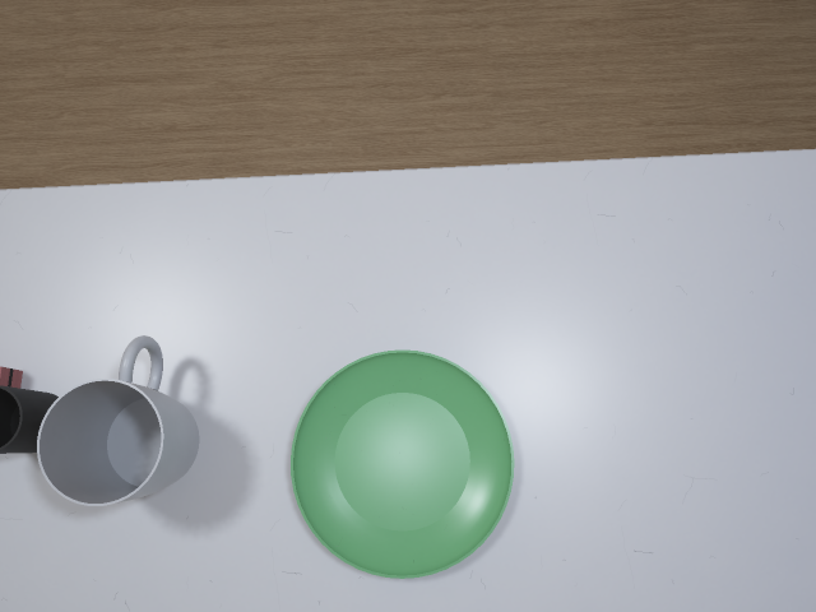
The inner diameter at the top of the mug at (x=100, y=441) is 86 millimeters.
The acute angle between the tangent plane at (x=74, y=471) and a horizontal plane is 89°.
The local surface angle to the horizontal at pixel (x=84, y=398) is 89°.
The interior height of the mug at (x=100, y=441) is 110 millimeters.
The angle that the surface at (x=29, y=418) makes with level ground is 90°.
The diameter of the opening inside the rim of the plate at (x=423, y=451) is 182 millimeters.
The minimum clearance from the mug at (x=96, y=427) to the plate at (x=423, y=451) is 80 millimeters.
